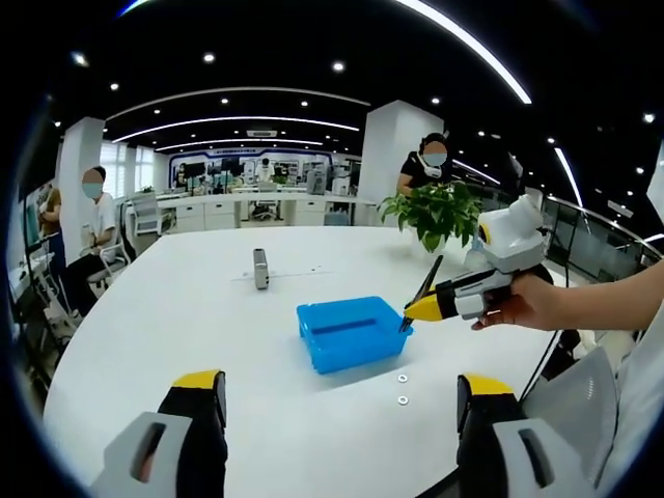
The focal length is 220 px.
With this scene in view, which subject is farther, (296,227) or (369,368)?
(296,227)

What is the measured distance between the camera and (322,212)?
9.106 feet

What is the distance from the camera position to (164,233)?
1826mm

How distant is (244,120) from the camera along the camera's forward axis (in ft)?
12.465

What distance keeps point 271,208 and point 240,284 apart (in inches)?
167.16

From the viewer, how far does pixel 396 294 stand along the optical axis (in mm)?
558

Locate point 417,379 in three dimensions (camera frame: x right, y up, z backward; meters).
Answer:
(0.115, -0.174, -0.298)

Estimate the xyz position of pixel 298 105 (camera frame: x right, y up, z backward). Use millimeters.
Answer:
(-944, 3368, -3533)

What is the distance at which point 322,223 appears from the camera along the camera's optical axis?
110.81 inches

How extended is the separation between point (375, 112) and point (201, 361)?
13.054 ft

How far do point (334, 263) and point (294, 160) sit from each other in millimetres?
5309

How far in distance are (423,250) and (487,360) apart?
21.92 inches

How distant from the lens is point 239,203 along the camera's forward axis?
8.615ft

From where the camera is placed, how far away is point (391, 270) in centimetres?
70.4

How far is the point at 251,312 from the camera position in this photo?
414mm

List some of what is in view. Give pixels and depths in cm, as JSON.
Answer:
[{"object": "tweezers", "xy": [422, 294], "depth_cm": 25.3}]

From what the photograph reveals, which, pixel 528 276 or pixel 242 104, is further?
pixel 242 104

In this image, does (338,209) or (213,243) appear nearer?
(213,243)
